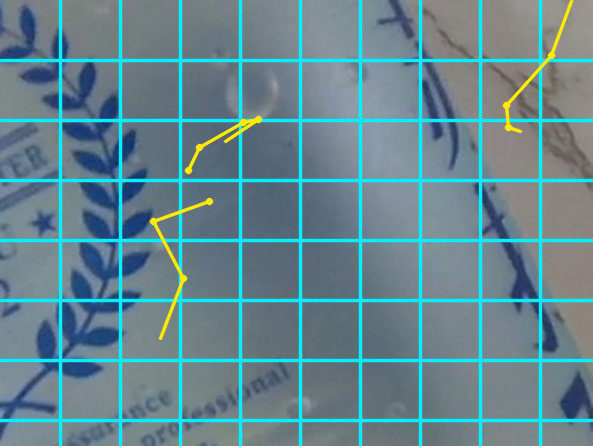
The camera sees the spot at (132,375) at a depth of 6.2 cm.
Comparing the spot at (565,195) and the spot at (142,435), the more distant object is the spot at (565,195).
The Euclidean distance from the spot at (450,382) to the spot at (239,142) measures 2.6 cm.
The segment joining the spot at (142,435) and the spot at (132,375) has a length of 0.5 cm.
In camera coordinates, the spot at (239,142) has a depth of 6.3 cm.
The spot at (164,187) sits 6.3 cm from the camera.
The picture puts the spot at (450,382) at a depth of 6.4 cm.
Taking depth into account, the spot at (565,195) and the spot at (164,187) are 5.7 cm apart.
